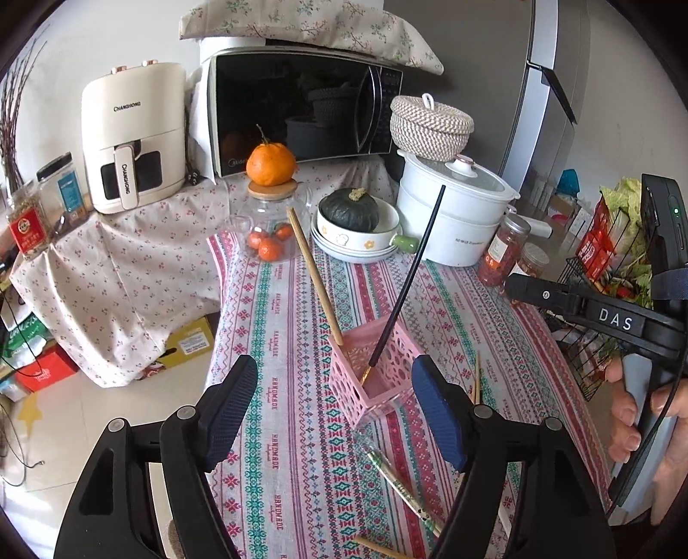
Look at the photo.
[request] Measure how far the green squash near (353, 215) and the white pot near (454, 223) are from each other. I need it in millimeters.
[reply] Best guess: 181 mm.
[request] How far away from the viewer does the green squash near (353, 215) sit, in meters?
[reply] I'd estimate 0.429 m.
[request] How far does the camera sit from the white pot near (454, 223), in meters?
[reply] Estimated at 0.423 m.
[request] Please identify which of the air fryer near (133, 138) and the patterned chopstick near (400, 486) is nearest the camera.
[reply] Closer: the patterned chopstick
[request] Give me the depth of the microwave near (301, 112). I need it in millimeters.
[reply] Somewhere near 450 mm.
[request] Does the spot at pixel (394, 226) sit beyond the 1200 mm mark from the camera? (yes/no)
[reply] No.
